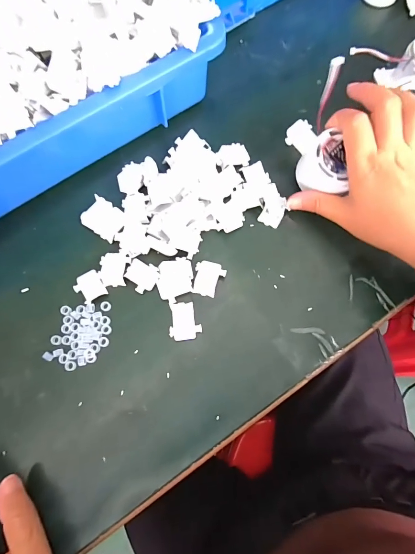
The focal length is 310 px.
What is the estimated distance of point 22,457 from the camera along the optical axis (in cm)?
27.3

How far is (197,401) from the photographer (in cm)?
28.2

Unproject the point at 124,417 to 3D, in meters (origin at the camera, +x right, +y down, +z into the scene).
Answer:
(-0.074, 0.125, 0.280)

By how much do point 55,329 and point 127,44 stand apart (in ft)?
0.876

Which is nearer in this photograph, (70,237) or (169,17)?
(169,17)

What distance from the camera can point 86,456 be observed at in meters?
0.273

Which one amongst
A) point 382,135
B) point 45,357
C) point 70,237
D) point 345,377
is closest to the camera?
point 382,135

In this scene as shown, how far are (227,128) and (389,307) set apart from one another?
256 millimetres

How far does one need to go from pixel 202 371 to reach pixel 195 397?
0.024m

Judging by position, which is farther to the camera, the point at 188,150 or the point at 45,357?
the point at 188,150

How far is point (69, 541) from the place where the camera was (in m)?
0.254

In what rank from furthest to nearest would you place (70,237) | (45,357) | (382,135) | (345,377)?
(345,377)
(70,237)
(45,357)
(382,135)

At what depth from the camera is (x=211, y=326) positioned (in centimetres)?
30.0

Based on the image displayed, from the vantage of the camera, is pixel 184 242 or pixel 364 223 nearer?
pixel 364 223

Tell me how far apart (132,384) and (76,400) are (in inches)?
2.03

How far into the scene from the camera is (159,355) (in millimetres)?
294

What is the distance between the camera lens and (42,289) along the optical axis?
315 millimetres

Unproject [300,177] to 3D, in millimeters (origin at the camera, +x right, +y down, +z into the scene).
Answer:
(97, -104, 327)

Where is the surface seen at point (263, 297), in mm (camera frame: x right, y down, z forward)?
(55, 20, 308)

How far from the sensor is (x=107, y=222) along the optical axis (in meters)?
0.326

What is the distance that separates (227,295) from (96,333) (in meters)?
0.130

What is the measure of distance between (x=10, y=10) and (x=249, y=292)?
0.323m

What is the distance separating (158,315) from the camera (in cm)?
30.0
